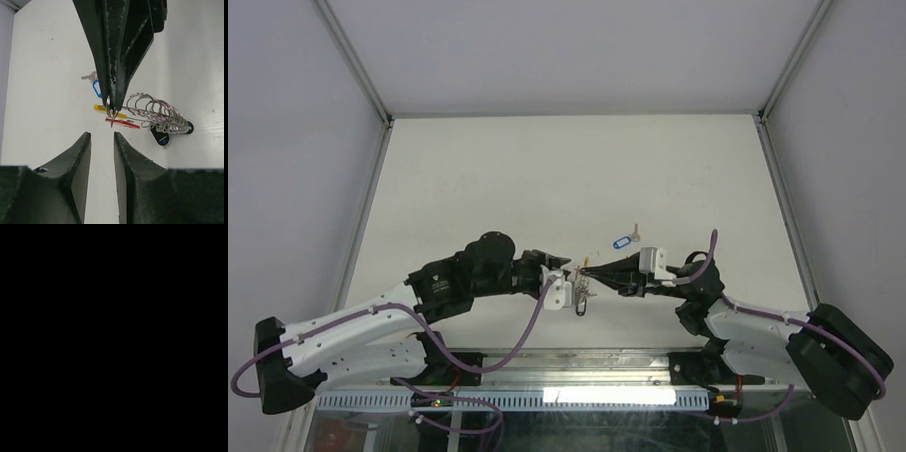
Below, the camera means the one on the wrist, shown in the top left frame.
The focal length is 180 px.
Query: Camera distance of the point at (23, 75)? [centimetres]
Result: Roughly 61.5cm.
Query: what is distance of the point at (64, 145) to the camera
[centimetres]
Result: The point at (64, 145) sits about 45.6cm away.
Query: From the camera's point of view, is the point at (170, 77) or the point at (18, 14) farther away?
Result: The point at (18, 14) is further away.
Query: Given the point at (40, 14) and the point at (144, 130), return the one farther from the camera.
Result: The farther one is the point at (40, 14).
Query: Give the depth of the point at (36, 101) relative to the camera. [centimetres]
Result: About 55.2cm.
